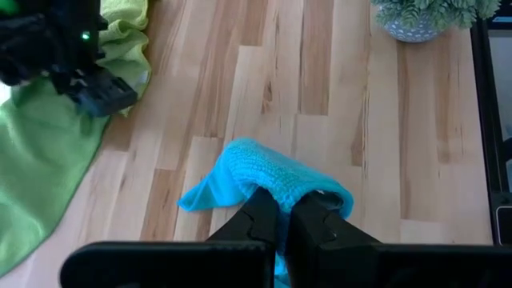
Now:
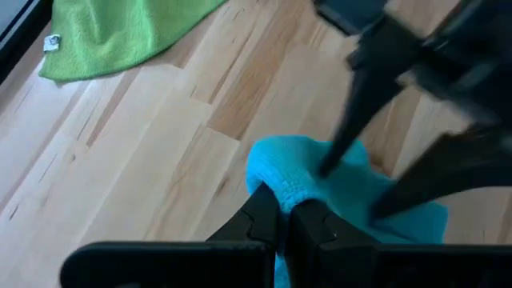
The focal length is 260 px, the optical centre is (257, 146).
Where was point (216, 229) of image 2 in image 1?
[124, 210]
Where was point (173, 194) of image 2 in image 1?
[92, 199]
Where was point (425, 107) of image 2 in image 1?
[237, 91]
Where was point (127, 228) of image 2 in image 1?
[66, 231]
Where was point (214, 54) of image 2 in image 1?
hidden
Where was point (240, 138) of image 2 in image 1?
[127, 149]
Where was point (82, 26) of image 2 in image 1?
out of view
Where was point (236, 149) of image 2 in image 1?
[126, 156]
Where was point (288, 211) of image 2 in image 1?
on the gripper
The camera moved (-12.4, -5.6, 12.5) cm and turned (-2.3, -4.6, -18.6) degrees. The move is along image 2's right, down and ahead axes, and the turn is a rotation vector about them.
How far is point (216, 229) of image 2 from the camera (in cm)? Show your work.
Match in image 1: (124, 210)
Lens distortion: small
Corrected for the turn = (124, 210) rotated by (2.3, 4.6, 18.6) degrees = (139, 157)
Shift in x = 139 - 216 = -77 px
Pixels from centre = 139 - 257 = -118 px
Depth = (focal length * move right - pixels from centre * move ahead) / shift = (260 * (-12.4) - (-118) * 12.5) / (-77) = (-3224 - (-1475)) / (-77) = -1749 / (-77) = 22.7 cm
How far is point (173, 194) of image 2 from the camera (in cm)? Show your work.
Match in image 1: (92, 199)
Lens distortion: small
Corrected for the turn = (92, 199) rotated by (2.3, 4.6, 18.6) degrees = (114, 137)
Shift in x = 114 - 173 = -59 px
Pixels from centre = 114 - 257 = -143 px
Depth = (focal length * move right - pixels from centre * move ahead) / shift = (260 * (-12.4) - (-143) * 12.5) / (-59) = (-3224 - (-1787.5)) / (-59) = -1436.5 / (-59) = 24.3 cm
